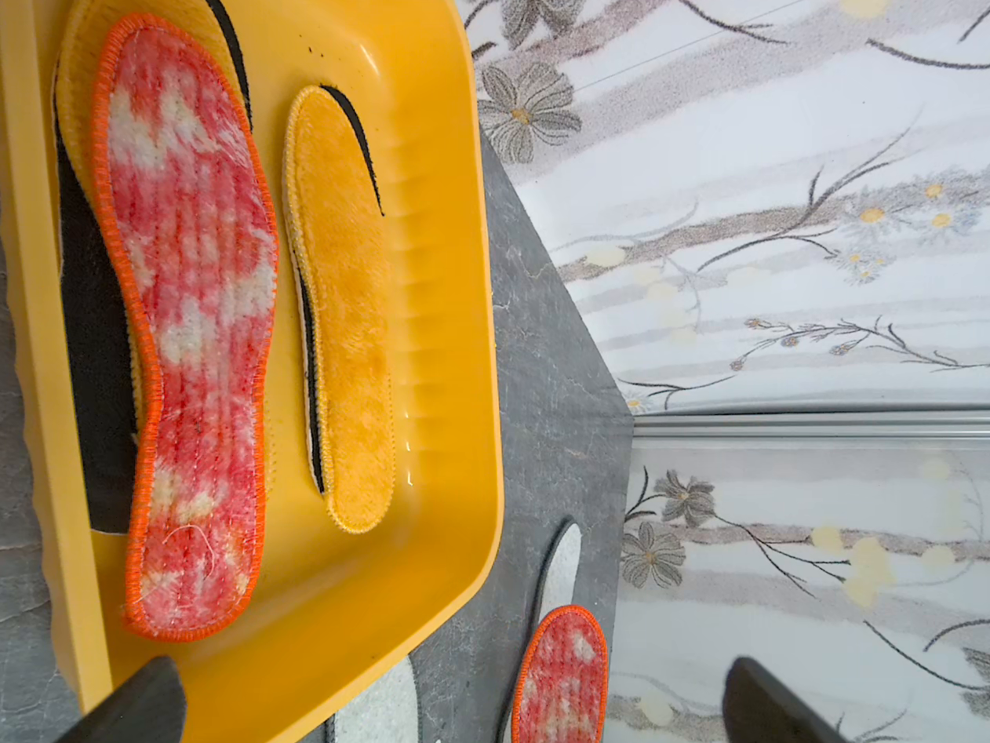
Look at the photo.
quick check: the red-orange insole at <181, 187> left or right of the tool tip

Left.

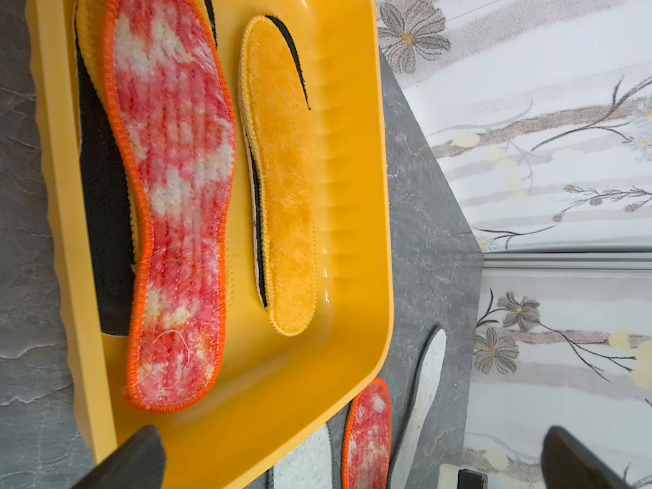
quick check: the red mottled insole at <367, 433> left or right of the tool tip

Right.

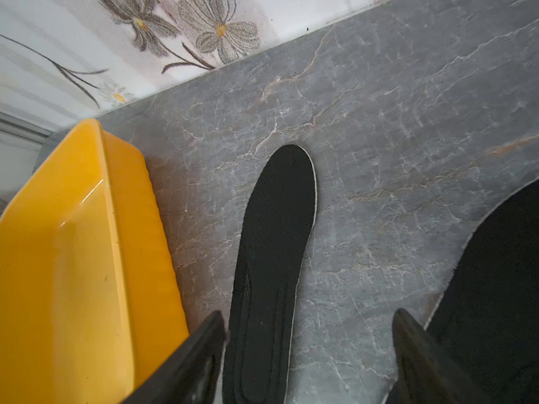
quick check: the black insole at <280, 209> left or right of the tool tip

Left.

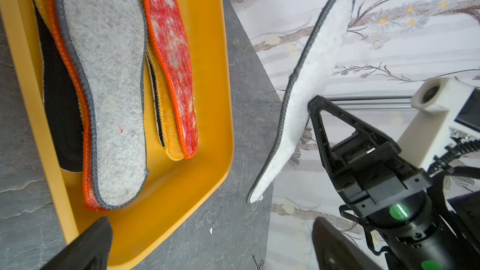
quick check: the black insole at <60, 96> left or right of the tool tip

Left.

